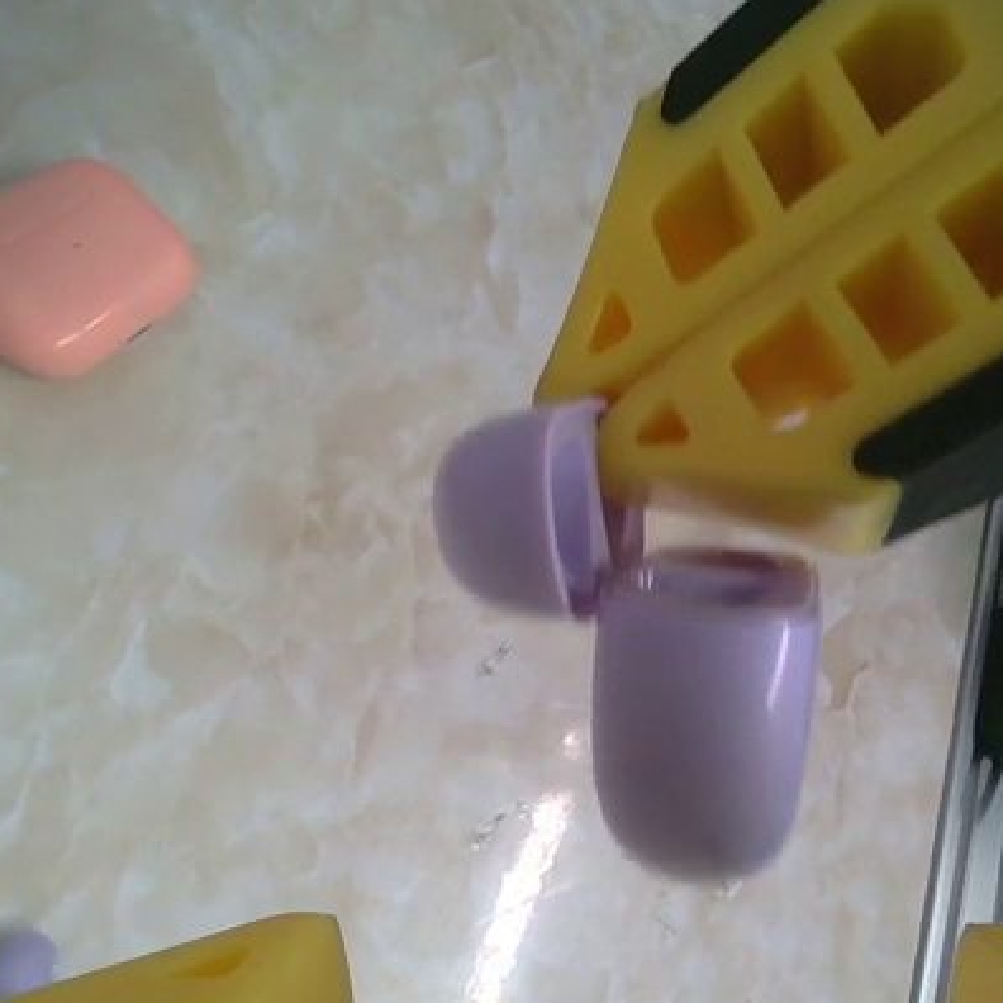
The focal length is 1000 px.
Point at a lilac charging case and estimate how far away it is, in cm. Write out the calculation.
Location: (702, 634)
Edges: (532, 408), (789, 829)
Size in the image = sqrt((789 - 532)^2 + (829 - 408)^2) = 493 px
True size ≈ 4.7 cm
Distance from the camera = focal length * true size / size in the image = 1000 * 4.7 / 493 = 9.5 cm
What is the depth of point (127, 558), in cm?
25.9
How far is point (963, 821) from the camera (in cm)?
43.7
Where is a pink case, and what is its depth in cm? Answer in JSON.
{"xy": [62, 267], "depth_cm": 24.6}
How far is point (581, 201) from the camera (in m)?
0.39
